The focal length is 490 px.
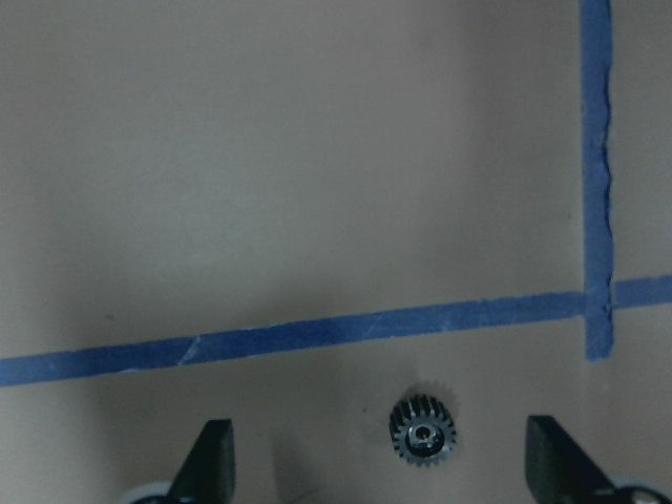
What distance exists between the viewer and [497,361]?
0.552 ft

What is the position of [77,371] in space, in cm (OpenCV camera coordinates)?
(-8.9, 4.0, 16.6)

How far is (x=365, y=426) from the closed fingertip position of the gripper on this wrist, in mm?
13

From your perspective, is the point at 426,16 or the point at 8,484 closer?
the point at 426,16

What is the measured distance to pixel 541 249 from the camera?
16.1cm

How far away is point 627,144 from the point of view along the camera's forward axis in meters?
0.15

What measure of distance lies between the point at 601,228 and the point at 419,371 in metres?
0.08

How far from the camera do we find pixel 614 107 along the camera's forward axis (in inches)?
5.99

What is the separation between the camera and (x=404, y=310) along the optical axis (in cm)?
16.4

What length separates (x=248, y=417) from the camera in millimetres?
171

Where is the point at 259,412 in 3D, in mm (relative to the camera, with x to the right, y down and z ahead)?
(-28, 55, 171)

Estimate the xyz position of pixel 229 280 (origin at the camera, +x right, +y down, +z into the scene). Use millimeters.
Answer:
(-36, 9, 161)

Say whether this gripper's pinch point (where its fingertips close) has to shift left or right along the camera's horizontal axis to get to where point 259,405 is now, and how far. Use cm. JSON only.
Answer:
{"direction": "left", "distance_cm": 4.0}

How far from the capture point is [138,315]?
0.534ft

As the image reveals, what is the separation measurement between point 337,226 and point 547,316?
78 mm

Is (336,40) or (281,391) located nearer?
(336,40)

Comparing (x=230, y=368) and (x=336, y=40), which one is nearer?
(x=336, y=40)

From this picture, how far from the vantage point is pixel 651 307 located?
0.17 m

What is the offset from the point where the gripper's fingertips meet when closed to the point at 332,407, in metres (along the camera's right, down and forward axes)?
(-0.015, -0.003, 0.010)

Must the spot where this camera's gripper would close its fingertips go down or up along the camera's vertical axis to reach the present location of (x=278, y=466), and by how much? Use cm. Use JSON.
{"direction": "down", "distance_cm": 1.9}

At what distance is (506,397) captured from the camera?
17.1 centimetres

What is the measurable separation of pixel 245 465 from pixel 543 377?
11.0cm

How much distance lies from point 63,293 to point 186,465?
0.08 m

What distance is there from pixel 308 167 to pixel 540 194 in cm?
7.5

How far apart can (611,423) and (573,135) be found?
0.337 ft
